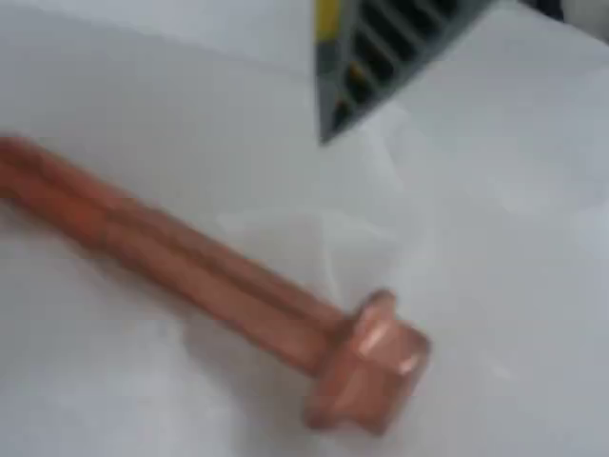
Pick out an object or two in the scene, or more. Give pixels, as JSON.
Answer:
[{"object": "copper bolt", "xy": [220, 285]}]

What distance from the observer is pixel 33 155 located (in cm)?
16.0

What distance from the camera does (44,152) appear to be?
0.160 meters

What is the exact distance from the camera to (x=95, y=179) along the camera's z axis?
16.3 cm

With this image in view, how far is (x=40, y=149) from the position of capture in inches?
6.30
